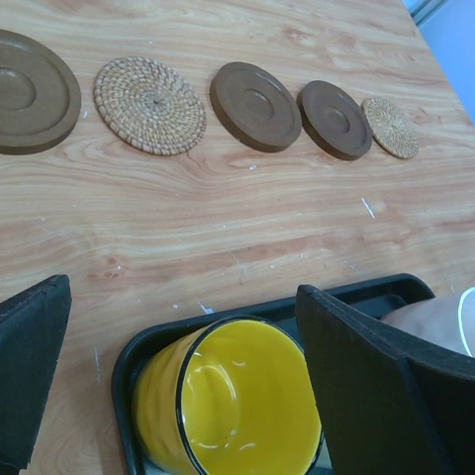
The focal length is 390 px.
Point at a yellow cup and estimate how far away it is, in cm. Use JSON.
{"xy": [224, 403], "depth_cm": 26.6}
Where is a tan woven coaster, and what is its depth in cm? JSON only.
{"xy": [144, 101], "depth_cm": 34.7}
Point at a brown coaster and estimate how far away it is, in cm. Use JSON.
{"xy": [0, 89], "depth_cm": 28.8}
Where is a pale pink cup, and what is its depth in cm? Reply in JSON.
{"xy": [455, 322], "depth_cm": 28.6}
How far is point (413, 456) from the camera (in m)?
0.072
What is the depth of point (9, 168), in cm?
27.5
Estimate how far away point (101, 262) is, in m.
0.278
